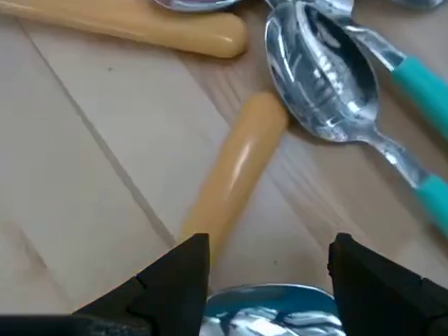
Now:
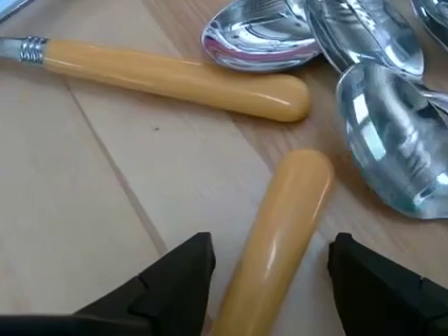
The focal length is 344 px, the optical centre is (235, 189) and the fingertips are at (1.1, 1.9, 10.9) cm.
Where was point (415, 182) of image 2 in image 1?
[327, 108]
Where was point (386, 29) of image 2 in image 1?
out of view
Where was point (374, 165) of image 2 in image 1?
[291, 93]
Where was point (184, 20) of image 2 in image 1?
out of view
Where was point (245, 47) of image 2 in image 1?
out of view
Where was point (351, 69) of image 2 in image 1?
[278, 7]
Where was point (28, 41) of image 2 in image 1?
out of view
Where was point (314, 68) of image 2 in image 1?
[252, 4]
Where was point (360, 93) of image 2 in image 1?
[283, 30]
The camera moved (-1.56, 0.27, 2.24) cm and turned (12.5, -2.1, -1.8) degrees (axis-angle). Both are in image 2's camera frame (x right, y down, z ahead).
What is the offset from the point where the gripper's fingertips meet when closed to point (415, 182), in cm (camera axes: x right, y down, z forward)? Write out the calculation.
Same point in image 1: (327, 108)
Lens distortion: small
Corrected for the turn = (327, 108) rotated by (-12.5, 2.1, 1.8) degrees = (339, 187)
Shift in x = 339 - 415 = -76 px
Pixels from centre = 339 - 235 = 104 px
Depth = (focal length * move right - pixels from centre * move ahead) / shift = (344 * (-1.56) - 104 * 2.24) / (-76) = (-536.64 - 232.96) / (-76) = -769.6 / (-76) = 10.1 cm
Right of the camera = (x - centre x) * depth / focal length = (415 - 235) * 10.1 / 344 = 5.3 cm
Down from the camera = (y - centre y) * depth / focal length = (182 - 189) * 10.1 / 344 = -0.2 cm
Offset = (right, down, depth) - fingertips = (5.3, -0.2, 10.1) - (1.1, 1.9, 10.9) = (4.2, -2.1, -0.8) cm
Would closing now pinch that exact spot? no
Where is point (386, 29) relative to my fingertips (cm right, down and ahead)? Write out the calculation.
Same point in image 1: out of view, so can't triangulate
Depth ~ 12.4 cm
Right of the camera = (x - centre x) * depth / focal length = (386 - 235) * 12.4 / 344 = 5.4 cm
Down from the camera = (y - centre y) * depth / focal length = (29 - 189) * 12.4 / 344 = -5.8 cm
Offset = (right, down, depth) - fingertips = (5.4, -5.8, 12.4) - (1.1, 1.9, 10.9) = (4.3, -7.7, 1.5) cm
Would closing now pinch that exact spot? no
